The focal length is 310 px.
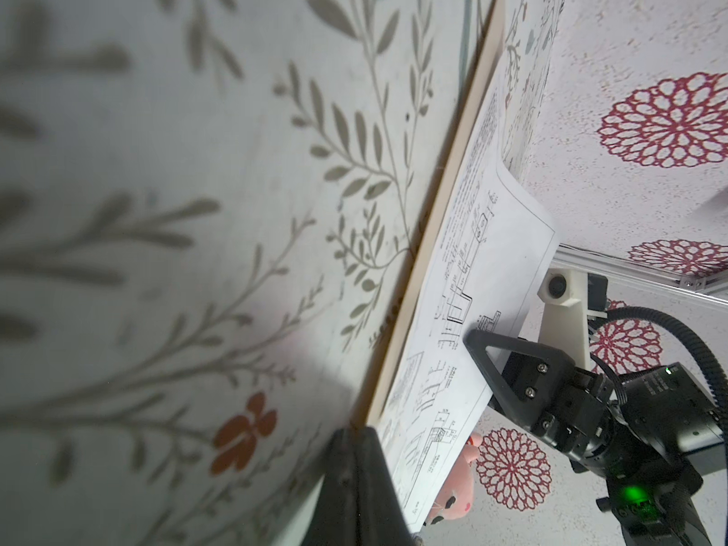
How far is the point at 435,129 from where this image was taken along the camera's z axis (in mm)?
90

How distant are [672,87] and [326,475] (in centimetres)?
51.6

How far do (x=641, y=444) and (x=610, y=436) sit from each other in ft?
0.129

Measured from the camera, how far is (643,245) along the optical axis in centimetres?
65.4

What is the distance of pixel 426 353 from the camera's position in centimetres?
15.3

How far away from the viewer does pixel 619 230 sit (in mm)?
635

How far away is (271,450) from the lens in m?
0.062

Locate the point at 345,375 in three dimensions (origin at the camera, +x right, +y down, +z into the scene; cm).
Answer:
(-0.5, 2.6, 8.4)

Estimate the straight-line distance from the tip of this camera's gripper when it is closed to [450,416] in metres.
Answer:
0.167

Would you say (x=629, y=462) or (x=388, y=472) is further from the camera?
(x=629, y=462)

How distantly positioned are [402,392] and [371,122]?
11.0 cm

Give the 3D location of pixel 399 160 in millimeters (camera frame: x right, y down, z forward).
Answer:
(8, -26, 75)

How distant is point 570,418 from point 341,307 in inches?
9.41

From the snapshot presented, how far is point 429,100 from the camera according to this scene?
8.1 centimetres

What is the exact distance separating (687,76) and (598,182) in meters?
0.213

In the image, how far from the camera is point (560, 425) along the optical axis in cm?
22.8

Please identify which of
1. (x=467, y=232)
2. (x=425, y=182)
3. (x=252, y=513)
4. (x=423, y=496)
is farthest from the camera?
(x=423, y=496)

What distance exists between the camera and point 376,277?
84 millimetres

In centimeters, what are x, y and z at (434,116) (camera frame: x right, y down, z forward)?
(2.0, -4.2, 8.7)

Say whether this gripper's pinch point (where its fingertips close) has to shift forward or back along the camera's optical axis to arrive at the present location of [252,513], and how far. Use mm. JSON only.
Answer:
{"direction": "back", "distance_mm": 32}

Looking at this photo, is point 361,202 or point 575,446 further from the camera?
point 575,446

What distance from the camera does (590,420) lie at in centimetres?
22.4

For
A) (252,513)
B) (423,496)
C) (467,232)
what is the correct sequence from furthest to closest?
(423,496), (467,232), (252,513)

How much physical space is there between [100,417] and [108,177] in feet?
0.075

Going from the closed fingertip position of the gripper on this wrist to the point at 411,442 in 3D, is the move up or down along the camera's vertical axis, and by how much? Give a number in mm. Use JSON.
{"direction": "down", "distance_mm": 47}

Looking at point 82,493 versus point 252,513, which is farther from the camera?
point 252,513

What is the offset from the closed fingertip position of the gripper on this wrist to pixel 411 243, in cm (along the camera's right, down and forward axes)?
(1.8, -5.9, 0.6)
